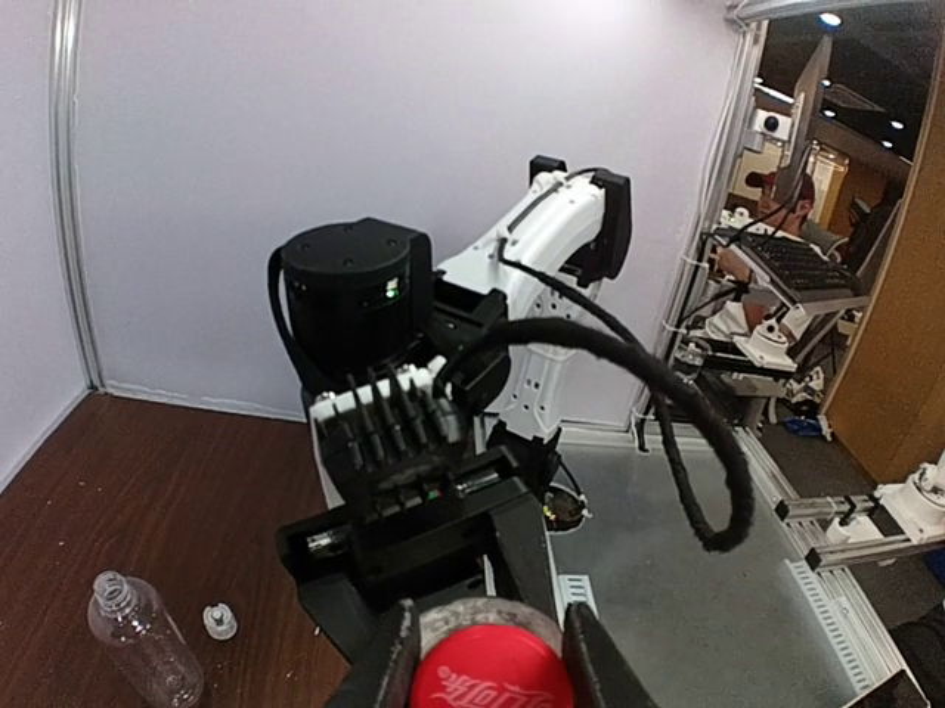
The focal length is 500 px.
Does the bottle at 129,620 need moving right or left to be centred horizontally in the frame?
right
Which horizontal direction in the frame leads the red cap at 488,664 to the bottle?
left
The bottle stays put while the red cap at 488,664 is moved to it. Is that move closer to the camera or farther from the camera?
farther
